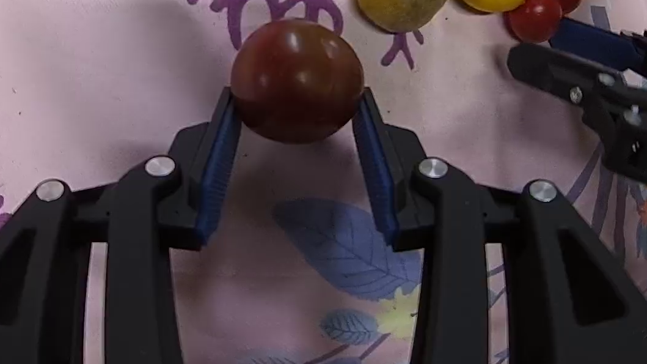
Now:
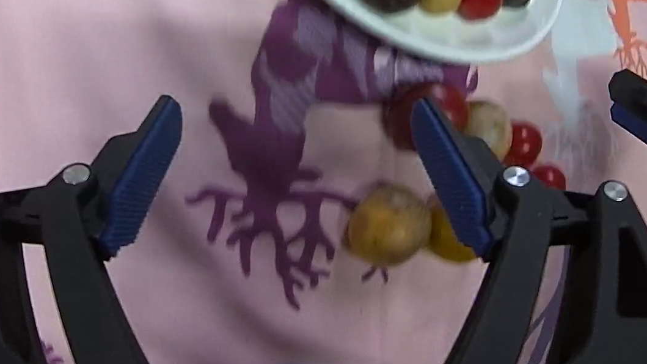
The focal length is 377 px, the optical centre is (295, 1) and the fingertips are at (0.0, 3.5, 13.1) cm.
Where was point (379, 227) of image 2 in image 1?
out of view
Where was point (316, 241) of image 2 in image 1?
[318, 6]
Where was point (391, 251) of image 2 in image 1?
out of view
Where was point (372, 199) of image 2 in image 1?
out of view
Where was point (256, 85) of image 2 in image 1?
out of view
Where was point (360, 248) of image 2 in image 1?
out of view
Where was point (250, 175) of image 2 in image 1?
out of view
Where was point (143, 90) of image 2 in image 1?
out of view
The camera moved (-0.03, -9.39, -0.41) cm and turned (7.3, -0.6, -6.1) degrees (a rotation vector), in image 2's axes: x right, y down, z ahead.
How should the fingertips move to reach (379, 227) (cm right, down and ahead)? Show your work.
In image 1: out of view, so can't triangulate
Estimated depth ≈ 14.5 cm
Right of the camera ≈ 3.8 cm
Down from the camera ≈ 10.2 cm
From the fingertips = (right, down, depth) − fingertips = (3.8, 10.2, 14.5) − (0.0, 3.5, 13.1) = (3.8, 6.7, 1.4) cm
Between the fingers? no
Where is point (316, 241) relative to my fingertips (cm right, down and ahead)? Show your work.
In image 1: (318, 6)
Lens distortion: too large to triangulate
Estimated depth ≈ 15.5 cm
Right of the camera ≈ 1.0 cm
Down from the camera ≈ 11.6 cm
From the fingertips = (right, down, depth) − fingertips = (1.0, 11.6, 15.5) − (0.0, 3.5, 13.1) = (1.0, 8.1, 2.4) cm
Between the fingers? no
